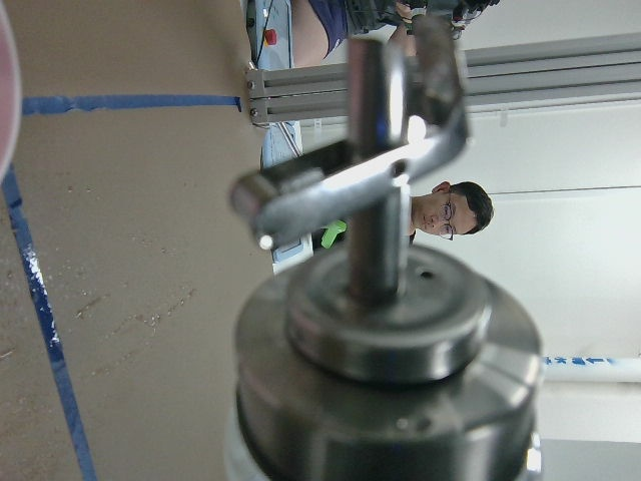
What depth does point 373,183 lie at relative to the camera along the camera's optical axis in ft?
0.451

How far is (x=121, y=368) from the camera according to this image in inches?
12.66

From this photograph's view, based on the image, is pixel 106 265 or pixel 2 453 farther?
pixel 106 265

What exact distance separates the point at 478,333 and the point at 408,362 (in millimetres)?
27

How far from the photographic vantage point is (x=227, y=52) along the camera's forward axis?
52.5cm

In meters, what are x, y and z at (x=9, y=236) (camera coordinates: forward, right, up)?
(0.235, -0.159, 0.001)

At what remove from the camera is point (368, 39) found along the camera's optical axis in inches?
5.10

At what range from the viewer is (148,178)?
0.361m

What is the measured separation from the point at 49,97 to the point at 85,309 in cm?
12.7

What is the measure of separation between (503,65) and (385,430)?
501mm

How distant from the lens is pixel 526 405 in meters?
0.132

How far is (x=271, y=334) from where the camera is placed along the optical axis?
0.158 metres

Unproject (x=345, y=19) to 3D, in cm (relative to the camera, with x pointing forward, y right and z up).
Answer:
(149.4, 7.5, 70.8)

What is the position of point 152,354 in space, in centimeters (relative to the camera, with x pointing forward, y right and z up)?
(36.0, -13.1, -9.0)

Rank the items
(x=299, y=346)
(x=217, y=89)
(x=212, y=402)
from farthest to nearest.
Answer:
(x=217, y=89) > (x=212, y=402) > (x=299, y=346)

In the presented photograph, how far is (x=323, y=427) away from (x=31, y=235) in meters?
0.206

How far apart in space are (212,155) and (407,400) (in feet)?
1.301

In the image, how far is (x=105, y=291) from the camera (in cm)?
30.7

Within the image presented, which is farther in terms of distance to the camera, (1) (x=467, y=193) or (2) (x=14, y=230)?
(1) (x=467, y=193)

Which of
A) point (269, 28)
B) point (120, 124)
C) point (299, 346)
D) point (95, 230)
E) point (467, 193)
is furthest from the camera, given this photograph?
point (467, 193)

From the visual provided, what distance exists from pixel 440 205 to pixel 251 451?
58.15 inches

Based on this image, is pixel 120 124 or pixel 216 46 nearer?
pixel 120 124

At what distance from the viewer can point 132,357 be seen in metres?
0.333
